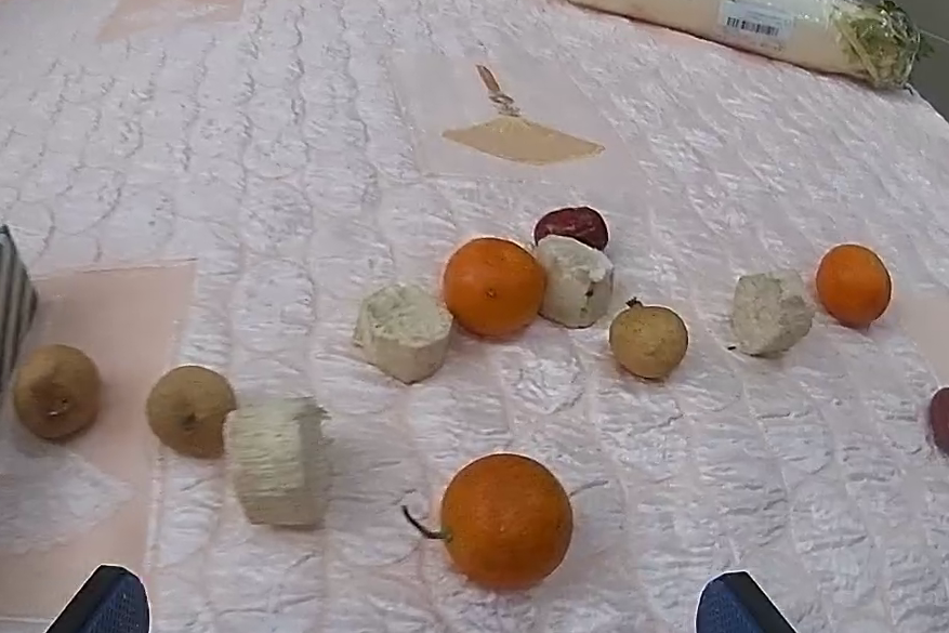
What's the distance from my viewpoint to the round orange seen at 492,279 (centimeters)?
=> Maybe 20.3 cm.
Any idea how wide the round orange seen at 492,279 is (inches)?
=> 1.2 in
